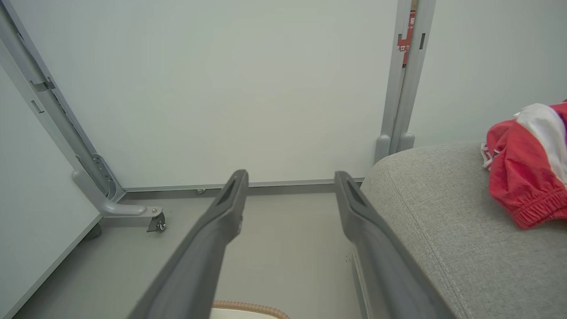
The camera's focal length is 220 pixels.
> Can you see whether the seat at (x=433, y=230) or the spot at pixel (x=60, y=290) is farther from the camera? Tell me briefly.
It would be the spot at pixel (x=60, y=290).
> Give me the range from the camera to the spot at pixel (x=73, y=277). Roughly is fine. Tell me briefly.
It's about 582 mm away.
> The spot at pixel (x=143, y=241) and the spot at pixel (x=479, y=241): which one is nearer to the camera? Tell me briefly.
The spot at pixel (x=479, y=241), it seems.
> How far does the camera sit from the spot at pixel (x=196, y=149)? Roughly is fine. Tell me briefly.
About 682 mm.
